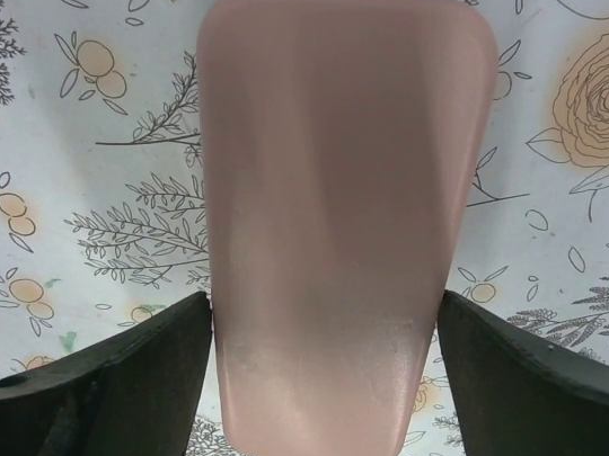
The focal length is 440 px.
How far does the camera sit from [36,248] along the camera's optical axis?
0.529 ft

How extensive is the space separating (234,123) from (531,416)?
91mm

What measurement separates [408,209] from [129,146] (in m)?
0.088

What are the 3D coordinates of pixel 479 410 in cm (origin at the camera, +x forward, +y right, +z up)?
(10.3, 4.3, -4.4)

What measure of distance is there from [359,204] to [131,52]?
0.077m

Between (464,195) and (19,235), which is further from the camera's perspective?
(19,235)

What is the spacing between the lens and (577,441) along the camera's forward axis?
0.202 ft

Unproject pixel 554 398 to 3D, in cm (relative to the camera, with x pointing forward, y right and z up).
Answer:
(6.9, 4.1, -2.8)

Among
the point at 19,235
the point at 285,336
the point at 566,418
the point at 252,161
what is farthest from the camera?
the point at 19,235

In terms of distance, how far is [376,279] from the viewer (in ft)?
0.423

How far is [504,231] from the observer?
0.492 feet

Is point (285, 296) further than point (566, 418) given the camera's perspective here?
Yes

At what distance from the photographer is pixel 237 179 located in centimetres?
11.8

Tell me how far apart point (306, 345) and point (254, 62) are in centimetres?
8.5

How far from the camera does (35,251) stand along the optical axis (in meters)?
0.162

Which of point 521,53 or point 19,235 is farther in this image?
point 19,235

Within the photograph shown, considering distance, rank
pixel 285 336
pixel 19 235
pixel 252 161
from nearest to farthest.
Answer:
pixel 252 161
pixel 285 336
pixel 19 235

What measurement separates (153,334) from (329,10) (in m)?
0.084

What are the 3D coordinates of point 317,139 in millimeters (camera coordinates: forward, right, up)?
(112, 3, 22)

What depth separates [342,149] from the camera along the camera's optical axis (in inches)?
4.45

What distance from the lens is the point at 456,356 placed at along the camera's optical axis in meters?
0.122

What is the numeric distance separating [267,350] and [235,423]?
0.038 metres

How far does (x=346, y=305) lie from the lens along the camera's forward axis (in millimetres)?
133
